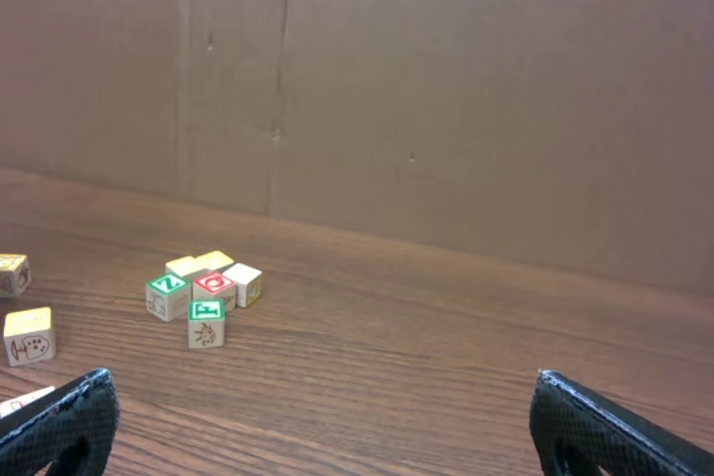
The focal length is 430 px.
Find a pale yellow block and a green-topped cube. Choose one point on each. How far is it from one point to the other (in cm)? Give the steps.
Pale yellow block: at (214, 259), depth ≈ 46.3 cm
Green-topped cube: at (206, 321), depth ≈ 37.1 cm
Difference across the image ≈ 5.1 cm
Depth difference = 46.3 - 37.1 = 9.2 cm
Distance = √(difference across the image² + depth difference²) = √(5.1² + 9.2²) = 10.5 cm
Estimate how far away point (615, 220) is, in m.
0.599
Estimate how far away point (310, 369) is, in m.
0.373
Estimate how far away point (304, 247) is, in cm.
58.9
